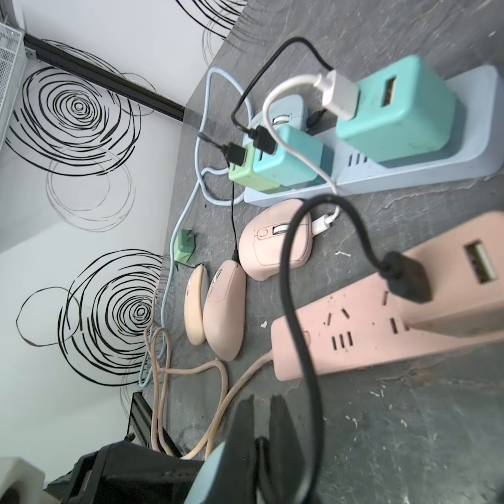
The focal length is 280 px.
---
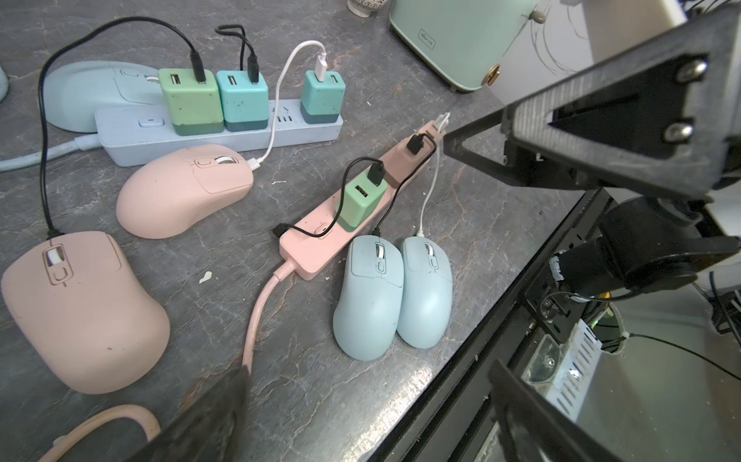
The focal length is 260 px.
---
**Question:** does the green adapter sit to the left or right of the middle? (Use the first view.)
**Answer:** right

